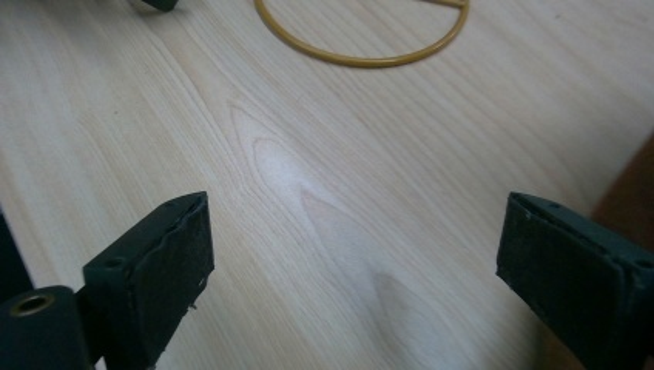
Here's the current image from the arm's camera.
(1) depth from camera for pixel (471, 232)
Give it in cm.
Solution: Estimated at 18.1 cm.
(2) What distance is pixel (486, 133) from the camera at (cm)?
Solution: It's about 20.8 cm away.
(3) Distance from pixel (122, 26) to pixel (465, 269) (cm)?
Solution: Somewhere around 27.1 cm.
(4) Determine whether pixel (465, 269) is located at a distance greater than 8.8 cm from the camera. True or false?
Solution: true
